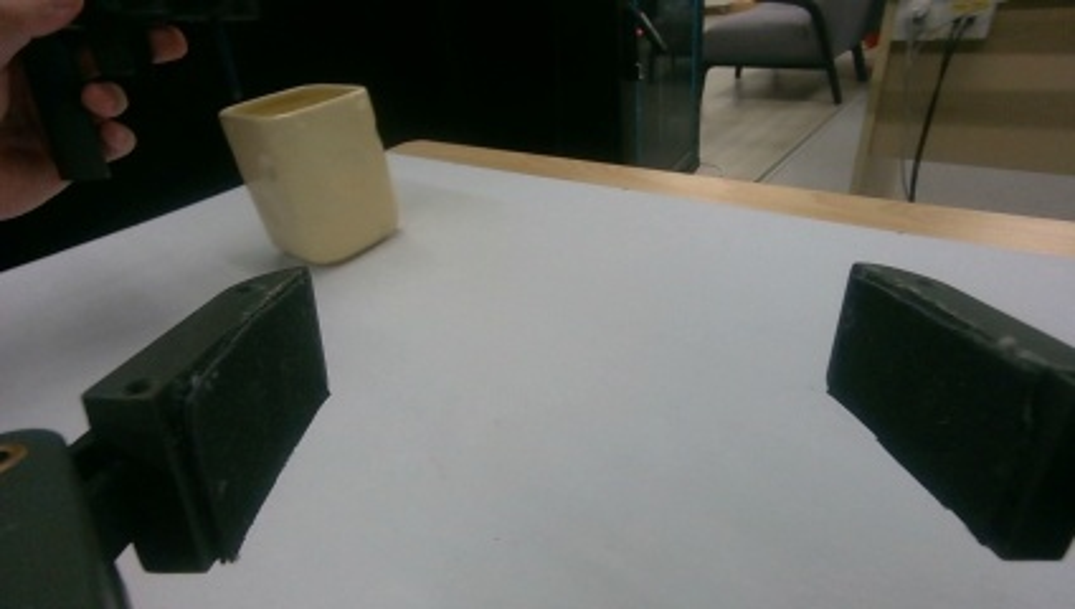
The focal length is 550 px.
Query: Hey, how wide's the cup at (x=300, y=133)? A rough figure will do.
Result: Roughly 0.10 m
